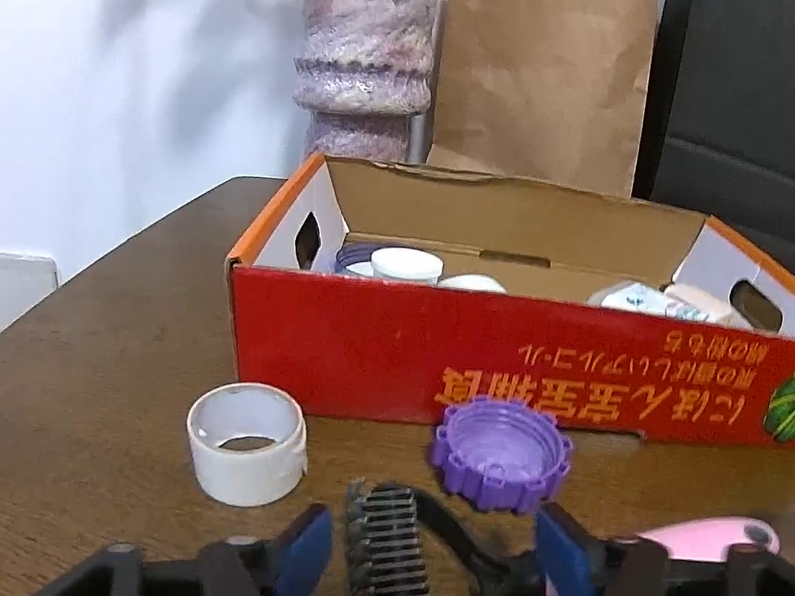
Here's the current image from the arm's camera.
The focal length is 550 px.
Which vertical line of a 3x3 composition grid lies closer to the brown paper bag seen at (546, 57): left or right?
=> right
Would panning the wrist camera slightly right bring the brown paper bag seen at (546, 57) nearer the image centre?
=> yes
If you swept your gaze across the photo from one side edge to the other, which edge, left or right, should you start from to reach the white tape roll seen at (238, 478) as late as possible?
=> right
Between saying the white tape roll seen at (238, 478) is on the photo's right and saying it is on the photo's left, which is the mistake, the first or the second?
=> the first
